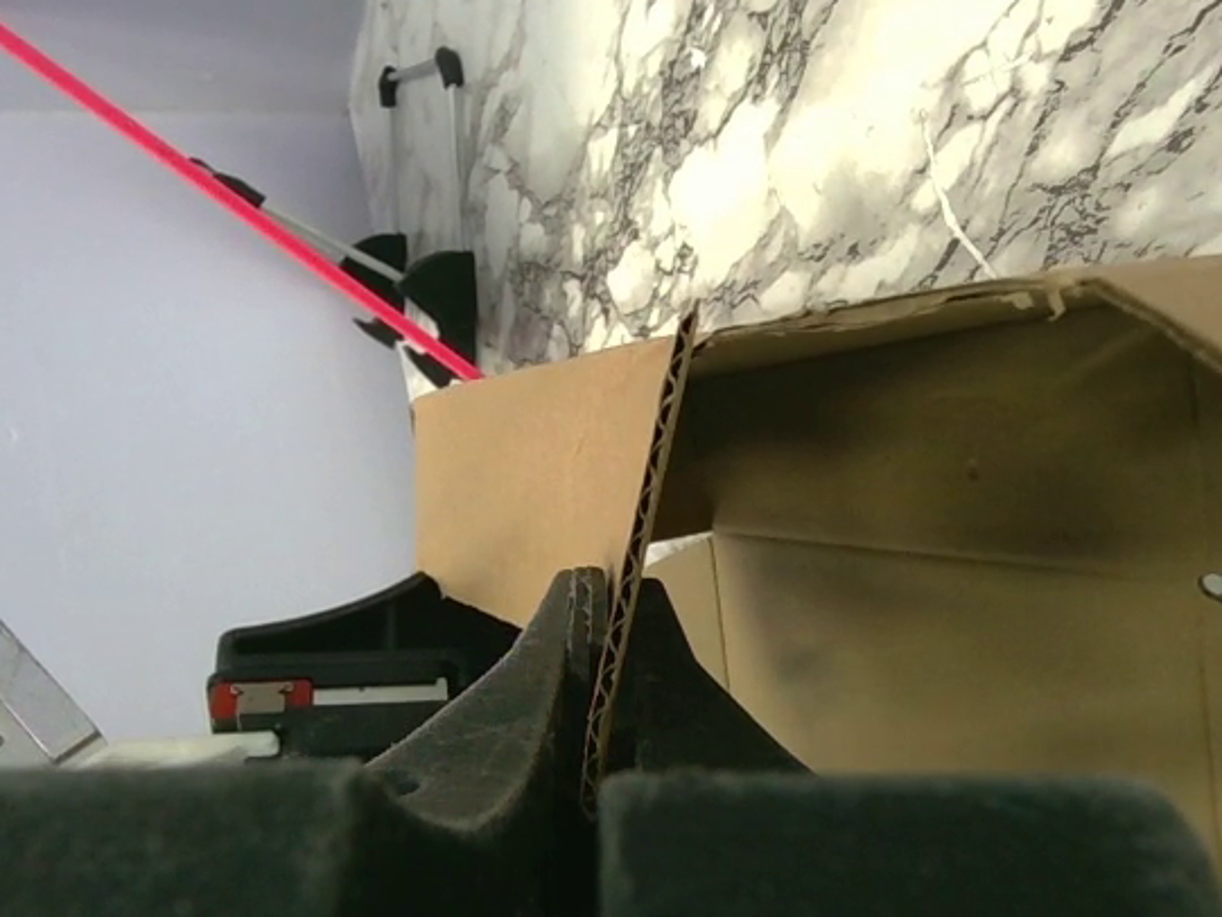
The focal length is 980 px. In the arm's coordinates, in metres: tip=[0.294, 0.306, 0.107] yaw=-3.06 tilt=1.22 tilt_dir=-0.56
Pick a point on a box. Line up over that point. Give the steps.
Box: pixel (972, 464)
Where the gripper would land: (1041, 520)
Gap right in the image ≈ -0.014 m
Gap up in the image ≈ 0.008 m
Image right, in the arm's axes = (cos(yaw), sin(yaw)) = (cos(-3.06), sin(-3.06)) = (-0.997, -0.082)
Image up, in the arm's axes = (-sin(yaw), cos(yaw)) = (0.082, -0.997)
Move = gap right × image right + gap up × image up = -0.014 × (-0.997, -0.082) + 0.008 × (0.082, -0.997) = (0.015, -0.007) m
New position = tip + move = (0.294, 0.306) + (0.015, -0.007) = (0.309, 0.299) m
Length of the move = √(0.015² + (-0.007)²) = 0.017 m
Lined up before the move (within 0.02 m)? 0.017 < 0.02, so yes
